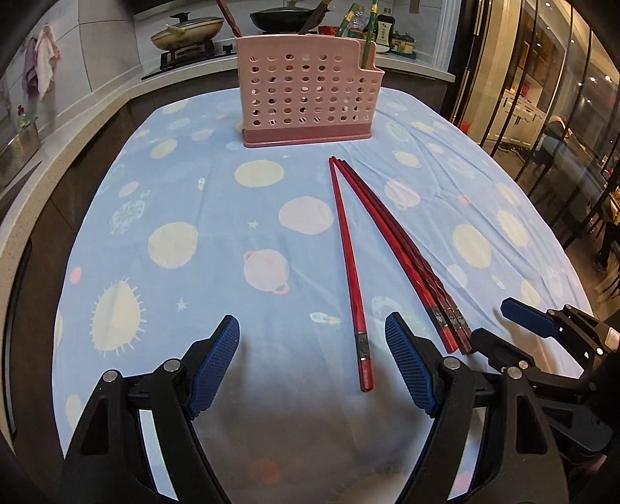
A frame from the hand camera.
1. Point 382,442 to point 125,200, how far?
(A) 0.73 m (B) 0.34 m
(B)
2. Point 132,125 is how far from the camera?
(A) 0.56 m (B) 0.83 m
(A)
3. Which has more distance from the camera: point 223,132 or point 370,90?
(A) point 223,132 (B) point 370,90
(A)
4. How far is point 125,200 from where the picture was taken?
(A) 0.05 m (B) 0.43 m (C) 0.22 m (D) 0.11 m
(C)
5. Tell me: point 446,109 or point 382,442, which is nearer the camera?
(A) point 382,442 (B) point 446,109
(A)
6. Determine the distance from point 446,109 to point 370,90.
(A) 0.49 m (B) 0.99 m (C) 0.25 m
(B)
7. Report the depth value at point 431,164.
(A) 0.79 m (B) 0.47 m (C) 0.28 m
(C)
